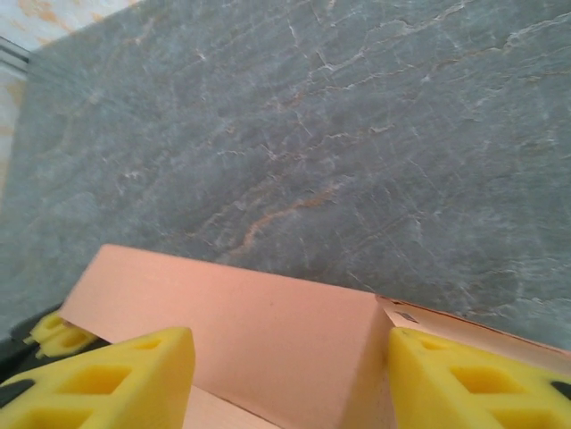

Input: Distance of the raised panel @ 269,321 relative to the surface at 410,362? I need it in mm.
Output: 45 mm
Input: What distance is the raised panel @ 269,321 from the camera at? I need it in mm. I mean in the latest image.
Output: 106 mm
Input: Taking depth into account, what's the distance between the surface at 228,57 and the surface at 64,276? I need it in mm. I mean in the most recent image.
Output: 303 mm
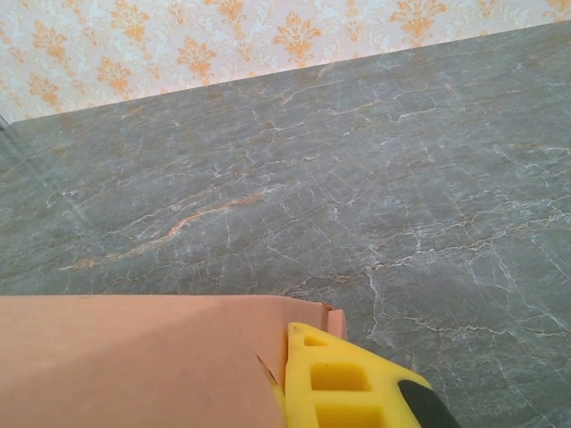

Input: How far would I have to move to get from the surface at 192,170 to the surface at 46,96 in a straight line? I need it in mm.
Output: 412 mm
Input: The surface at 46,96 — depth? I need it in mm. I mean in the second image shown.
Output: 567 mm
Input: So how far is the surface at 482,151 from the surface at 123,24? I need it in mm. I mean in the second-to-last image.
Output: 432 mm
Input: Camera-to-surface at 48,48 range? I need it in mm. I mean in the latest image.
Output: 506 mm
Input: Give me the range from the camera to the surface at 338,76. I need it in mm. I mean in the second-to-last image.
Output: 263 mm
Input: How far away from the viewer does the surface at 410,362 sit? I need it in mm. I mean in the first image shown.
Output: 76 mm
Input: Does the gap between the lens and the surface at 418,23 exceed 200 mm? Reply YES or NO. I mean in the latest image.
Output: YES
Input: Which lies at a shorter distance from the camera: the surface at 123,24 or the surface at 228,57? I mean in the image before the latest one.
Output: The surface at 228,57
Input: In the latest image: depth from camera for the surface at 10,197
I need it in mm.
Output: 393 mm
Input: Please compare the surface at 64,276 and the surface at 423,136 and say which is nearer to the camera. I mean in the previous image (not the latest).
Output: The surface at 423,136
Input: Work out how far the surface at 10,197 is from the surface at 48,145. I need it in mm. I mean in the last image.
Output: 114 mm
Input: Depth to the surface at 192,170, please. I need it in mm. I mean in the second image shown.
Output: 335 mm
